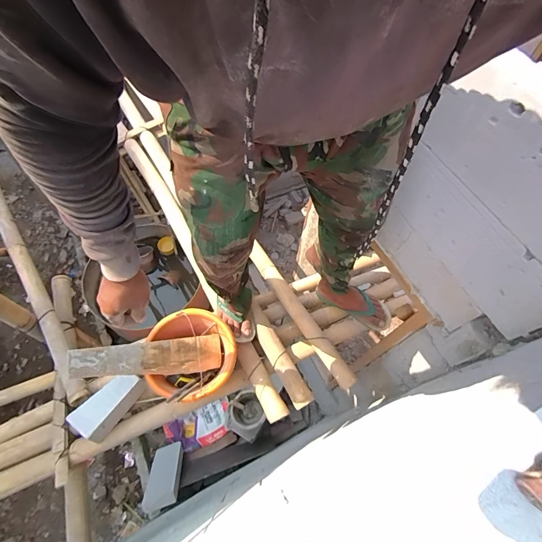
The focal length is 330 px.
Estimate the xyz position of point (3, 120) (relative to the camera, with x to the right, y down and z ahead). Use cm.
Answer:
(-26.0, -14.6, 32.1)

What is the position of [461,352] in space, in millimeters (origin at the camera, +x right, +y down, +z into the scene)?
(536, 229, 926)

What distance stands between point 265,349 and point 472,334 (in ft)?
1.932

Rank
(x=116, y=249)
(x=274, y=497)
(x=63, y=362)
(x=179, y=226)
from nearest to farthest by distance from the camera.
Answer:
(x=116, y=249)
(x=63, y=362)
(x=274, y=497)
(x=179, y=226)

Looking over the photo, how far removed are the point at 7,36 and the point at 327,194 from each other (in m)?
0.574

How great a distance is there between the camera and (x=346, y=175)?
66.4 centimetres

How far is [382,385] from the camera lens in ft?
5.269

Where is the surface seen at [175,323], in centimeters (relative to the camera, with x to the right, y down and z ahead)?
(-28.4, 15.5, 98.3)

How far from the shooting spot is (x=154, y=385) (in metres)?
0.929

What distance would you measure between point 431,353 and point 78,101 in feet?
3.599

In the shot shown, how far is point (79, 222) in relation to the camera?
44.2 centimetres

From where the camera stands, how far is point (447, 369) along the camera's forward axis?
1.008 meters

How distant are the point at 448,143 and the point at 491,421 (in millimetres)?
791

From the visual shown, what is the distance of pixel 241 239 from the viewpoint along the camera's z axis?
629 mm

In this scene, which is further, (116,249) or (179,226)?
(179,226)

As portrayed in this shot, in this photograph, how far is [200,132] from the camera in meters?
0.485

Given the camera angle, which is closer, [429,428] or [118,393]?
[118,393]

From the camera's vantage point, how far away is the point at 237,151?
525 mm

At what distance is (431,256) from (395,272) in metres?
0.172

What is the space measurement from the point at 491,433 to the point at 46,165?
1.180 m

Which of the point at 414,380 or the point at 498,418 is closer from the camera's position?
the point at 498,418

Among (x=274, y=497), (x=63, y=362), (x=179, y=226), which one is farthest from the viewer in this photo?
(x=179, y=226)

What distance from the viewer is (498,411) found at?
951 millimetres
